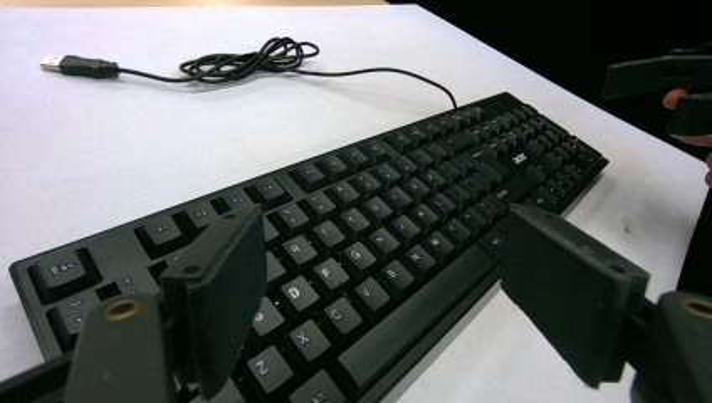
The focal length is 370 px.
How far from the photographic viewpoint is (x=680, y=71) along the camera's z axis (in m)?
0.255

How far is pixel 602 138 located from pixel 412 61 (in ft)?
0.801

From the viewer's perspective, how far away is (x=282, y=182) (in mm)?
209

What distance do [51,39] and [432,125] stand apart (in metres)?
0.308

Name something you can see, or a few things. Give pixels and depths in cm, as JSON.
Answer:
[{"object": "keys", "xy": [353, 219], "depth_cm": 20.0}]

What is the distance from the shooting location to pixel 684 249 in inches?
12.15

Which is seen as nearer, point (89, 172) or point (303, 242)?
point (303, 242)

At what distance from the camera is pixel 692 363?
50 millimetres

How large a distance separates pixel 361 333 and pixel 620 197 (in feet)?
1.027

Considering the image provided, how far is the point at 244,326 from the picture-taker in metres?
0.087

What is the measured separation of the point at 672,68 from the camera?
0.256 metres

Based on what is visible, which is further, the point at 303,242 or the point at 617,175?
the point at 617,175

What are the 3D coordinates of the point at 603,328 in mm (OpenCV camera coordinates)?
(46, 24, 68)

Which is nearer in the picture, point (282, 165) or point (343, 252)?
point (343, 252)

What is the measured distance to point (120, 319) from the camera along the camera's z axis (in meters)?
0.060

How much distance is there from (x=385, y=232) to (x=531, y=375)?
10.5cm

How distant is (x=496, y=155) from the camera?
29.5cm

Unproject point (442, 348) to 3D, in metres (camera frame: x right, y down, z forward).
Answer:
(0.044, 0.074, 0.183)
